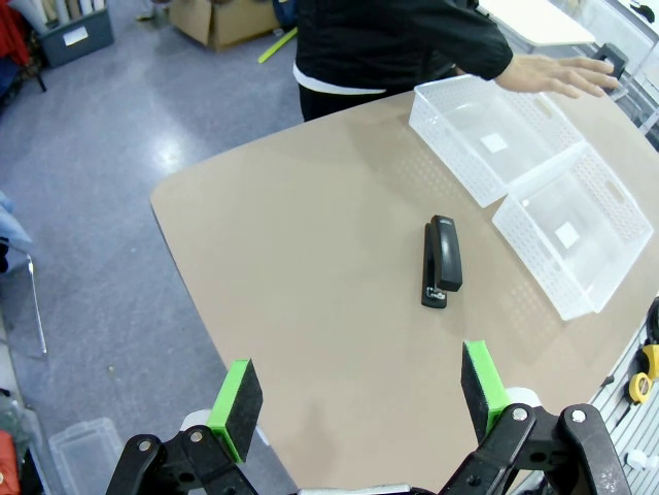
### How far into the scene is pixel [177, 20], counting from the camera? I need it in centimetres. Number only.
191.2

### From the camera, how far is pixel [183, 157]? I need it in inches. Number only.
63.3

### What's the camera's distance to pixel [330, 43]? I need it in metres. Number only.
0.616

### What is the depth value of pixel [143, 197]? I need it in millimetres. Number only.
1486

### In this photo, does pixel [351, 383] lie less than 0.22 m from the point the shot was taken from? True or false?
False

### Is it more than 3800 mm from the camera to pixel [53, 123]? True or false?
False

